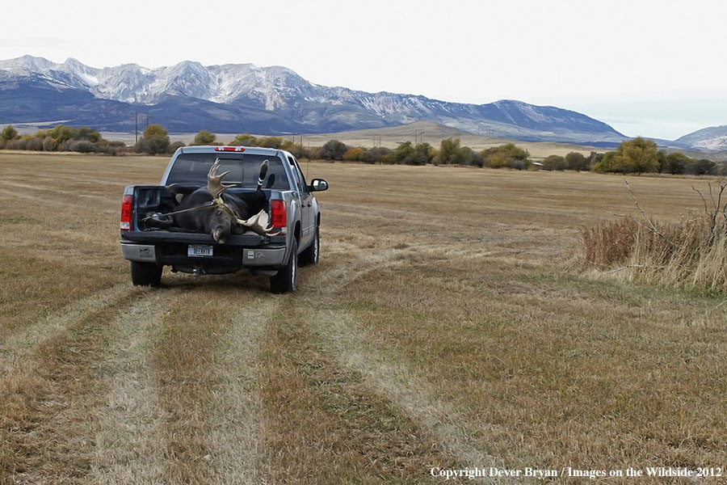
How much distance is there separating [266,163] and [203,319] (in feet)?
9.02

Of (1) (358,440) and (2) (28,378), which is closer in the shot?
(1) (358,440)

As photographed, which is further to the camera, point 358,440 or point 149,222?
point 149,222

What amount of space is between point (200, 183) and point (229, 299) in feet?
7.51

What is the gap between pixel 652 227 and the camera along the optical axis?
38.3ft

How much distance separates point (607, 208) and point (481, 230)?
540 inches

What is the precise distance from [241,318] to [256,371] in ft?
6.82

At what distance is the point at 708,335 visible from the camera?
780cm

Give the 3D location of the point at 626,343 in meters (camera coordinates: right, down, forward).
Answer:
(2.76, 1.06, 7.36)

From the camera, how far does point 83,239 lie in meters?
14.9

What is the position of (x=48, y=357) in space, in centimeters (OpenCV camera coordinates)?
(-284, 104, 632)

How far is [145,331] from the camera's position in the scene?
750cm

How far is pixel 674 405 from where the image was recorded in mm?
5410

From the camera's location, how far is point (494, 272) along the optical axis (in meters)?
12.3

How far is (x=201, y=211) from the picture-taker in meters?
9.09

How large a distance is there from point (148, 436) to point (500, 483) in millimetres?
2336

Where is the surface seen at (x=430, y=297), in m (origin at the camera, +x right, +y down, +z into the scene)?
(0.94, 0.76, 9.72)

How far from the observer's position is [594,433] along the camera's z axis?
4.84m

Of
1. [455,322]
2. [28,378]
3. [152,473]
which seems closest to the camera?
[152,473]

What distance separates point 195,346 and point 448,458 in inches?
128

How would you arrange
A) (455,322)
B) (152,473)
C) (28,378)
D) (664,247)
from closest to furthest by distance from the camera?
(152,473) < (28,378) < (455,322) < (664,247)

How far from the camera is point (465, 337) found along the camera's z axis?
24.2 ft

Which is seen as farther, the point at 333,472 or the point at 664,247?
the point at 664,247
